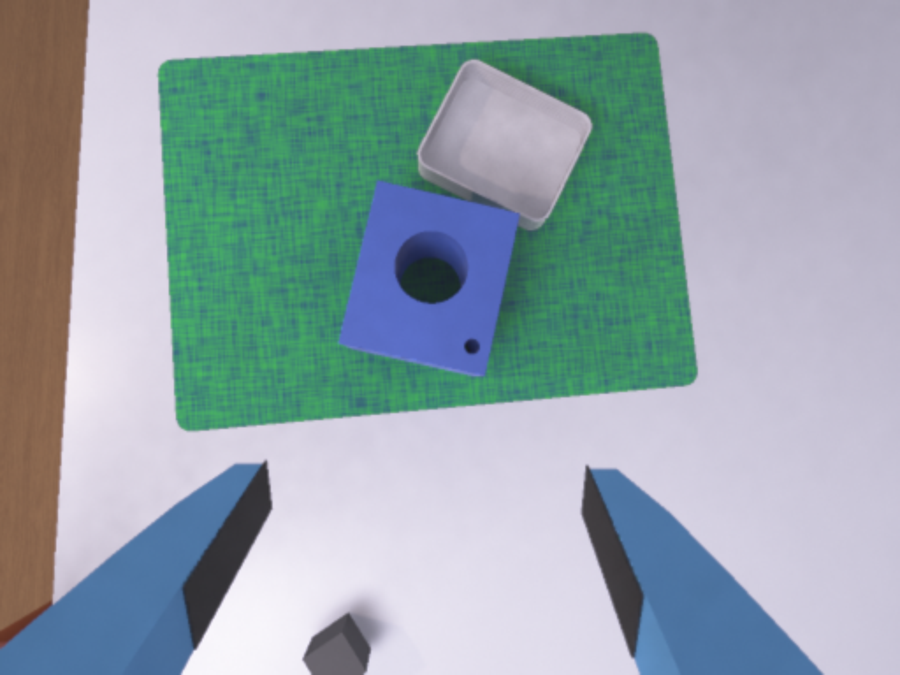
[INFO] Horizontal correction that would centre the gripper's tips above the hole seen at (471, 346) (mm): 51
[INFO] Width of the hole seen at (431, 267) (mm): 44
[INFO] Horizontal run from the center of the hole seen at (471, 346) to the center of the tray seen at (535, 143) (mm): 150
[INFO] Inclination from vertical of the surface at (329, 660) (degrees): 90
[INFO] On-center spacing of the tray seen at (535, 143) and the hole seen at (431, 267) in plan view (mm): 113
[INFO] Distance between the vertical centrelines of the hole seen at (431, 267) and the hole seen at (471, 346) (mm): 53
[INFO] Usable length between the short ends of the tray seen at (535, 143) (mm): 98
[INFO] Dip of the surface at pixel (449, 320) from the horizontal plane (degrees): 0
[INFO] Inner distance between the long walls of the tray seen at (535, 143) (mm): 83
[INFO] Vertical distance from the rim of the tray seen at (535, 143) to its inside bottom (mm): 21
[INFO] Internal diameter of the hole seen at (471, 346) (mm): 9
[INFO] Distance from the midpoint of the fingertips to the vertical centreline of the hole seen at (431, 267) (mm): 91
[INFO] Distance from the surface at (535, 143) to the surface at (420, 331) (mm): 182
